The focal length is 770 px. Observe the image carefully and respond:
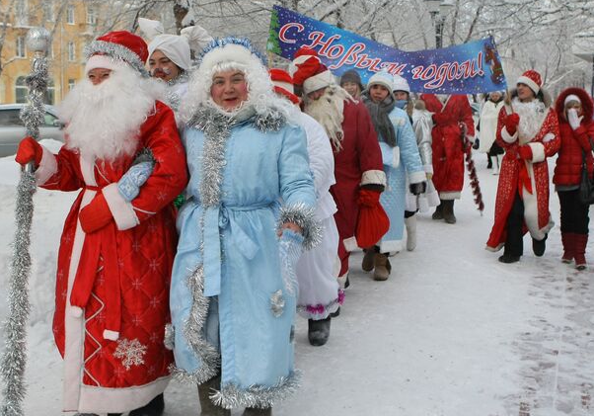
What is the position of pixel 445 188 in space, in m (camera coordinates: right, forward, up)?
(1.95, 10.21, 0.26)

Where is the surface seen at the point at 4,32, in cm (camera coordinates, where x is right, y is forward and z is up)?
(-1007, 2609, 605)

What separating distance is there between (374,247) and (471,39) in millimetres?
15033

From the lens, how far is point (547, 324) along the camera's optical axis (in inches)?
224

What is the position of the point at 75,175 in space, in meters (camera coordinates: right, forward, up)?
(-1.10, 3.78, 0.16)

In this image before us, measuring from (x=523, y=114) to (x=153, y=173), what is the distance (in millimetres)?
4873

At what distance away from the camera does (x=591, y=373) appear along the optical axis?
15.4 feet

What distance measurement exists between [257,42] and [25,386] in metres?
11.5

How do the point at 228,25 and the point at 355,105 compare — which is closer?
the point at 355,105

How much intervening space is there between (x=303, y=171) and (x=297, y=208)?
230mm

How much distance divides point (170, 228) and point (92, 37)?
11.0 m

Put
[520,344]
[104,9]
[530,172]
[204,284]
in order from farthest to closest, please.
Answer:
[104,9] → [530,172] → [520,344] → [204,284]

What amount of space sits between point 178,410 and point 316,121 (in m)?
2.26

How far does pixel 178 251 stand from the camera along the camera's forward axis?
142 inches

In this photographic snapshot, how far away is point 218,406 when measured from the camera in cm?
367

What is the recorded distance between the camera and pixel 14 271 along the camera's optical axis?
3598mm

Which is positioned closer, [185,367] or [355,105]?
[185,367]

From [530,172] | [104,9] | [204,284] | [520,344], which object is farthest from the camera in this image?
[104,9]

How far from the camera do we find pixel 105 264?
11.5 ft

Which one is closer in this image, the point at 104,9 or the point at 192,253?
the point at 192,253

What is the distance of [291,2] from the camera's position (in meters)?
12.8

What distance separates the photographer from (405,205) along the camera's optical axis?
7.67 metres

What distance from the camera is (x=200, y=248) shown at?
357cm
